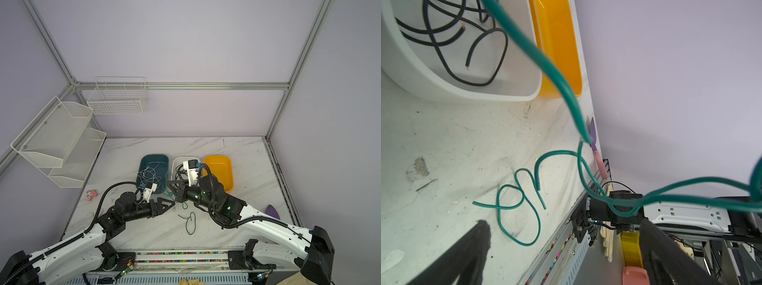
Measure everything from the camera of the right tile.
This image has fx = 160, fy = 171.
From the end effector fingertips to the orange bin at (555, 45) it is 41.0 centimeters.
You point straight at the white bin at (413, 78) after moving 11.2 centimeters to the left and 7.1 centimeters up.
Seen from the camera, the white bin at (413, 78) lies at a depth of 12.1 centimeters.
